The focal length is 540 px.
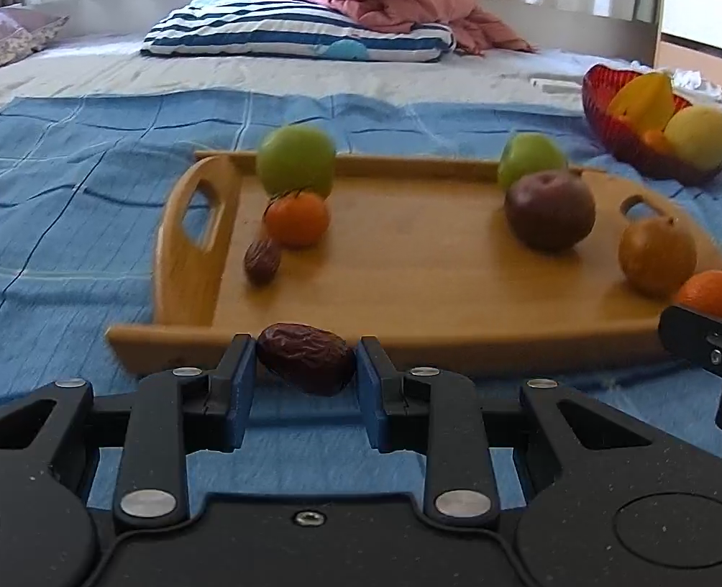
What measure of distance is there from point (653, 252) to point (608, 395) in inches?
4.05

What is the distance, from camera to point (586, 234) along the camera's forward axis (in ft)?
1.109

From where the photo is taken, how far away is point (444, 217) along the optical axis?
1.253 ft

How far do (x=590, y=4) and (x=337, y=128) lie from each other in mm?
1578

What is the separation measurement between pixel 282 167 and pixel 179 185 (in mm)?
72

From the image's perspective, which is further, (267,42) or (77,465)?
(267,42)

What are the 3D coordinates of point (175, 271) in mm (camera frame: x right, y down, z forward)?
(-91, -10, 256)

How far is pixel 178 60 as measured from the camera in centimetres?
99.0

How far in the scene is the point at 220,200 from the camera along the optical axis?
0.354 meters

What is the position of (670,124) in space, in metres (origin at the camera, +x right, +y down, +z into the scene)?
(0.369, -0.182, 0.533)

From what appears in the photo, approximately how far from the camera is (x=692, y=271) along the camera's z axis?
0.959 feet

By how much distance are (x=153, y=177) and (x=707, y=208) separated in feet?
1.686

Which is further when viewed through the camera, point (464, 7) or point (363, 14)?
point (464, 7)

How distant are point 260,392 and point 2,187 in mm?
316

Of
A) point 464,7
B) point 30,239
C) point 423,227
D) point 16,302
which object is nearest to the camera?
point 16,302

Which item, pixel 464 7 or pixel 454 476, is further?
pixel 464 7

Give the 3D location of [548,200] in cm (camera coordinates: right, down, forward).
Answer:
(12.3, -5.7, 33.1)

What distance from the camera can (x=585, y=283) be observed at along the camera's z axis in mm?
319

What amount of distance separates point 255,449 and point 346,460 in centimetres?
3.5

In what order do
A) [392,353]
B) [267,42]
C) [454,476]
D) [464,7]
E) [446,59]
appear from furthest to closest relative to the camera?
[464,7], [446,59], [267,42], [392,353], [454,476]

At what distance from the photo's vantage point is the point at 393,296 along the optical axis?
11.62 inches

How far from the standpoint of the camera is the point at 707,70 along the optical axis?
128.8 centimetres

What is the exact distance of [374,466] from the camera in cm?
19.9
